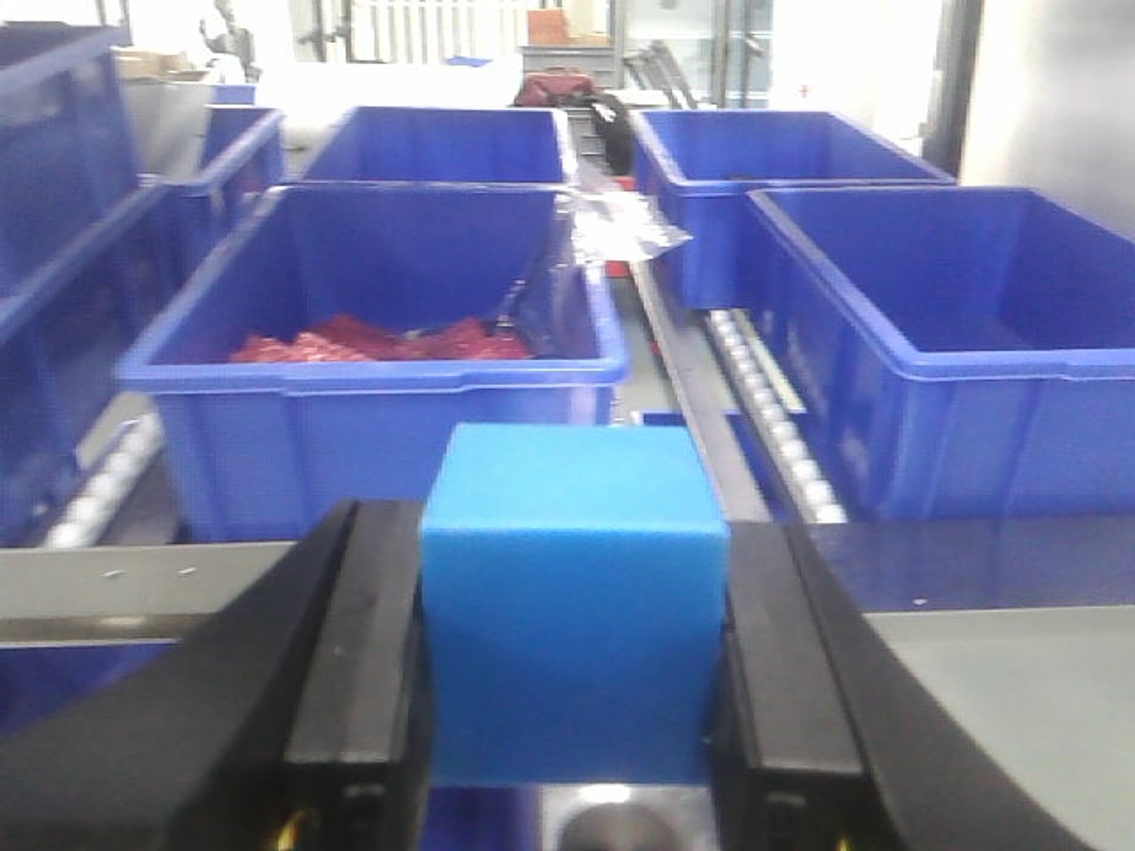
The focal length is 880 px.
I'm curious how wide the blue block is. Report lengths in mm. 33 millimeters.
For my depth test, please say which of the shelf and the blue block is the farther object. The shelf.
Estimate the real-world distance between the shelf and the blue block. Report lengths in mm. 839 millimeters.
